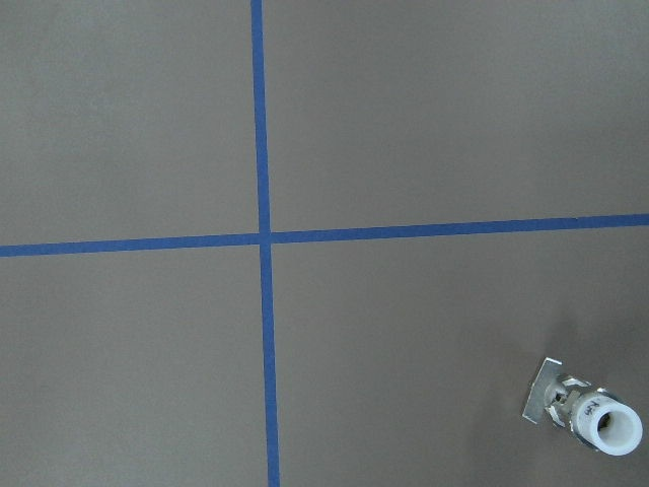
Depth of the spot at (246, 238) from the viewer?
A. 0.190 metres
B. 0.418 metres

B.

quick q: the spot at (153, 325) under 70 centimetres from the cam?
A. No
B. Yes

B.

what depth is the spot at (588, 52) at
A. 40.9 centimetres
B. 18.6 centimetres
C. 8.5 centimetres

A.

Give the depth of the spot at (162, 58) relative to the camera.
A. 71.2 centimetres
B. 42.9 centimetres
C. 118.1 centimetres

B.

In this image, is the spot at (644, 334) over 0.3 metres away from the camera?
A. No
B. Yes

B.

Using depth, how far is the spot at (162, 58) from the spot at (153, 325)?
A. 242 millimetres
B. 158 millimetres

A.

